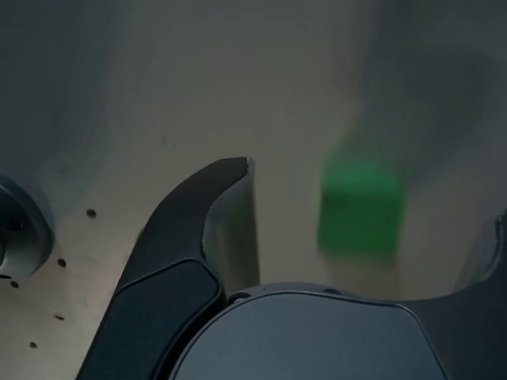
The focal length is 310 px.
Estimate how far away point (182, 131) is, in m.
0.201
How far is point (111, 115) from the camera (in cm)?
20.6
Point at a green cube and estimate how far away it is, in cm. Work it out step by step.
Location: (363, 198)
Opposite edges: (321, 204), (402, 216)
Span in pixels = √((402 - 321)² + (216 - 204)²) = 82 px
Actual span ≈ 5.1 cm
Distance = focal length × actual span / span in pixels = 310 × 5.1 / 82 = 19.3 cm
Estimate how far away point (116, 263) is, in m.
0.259
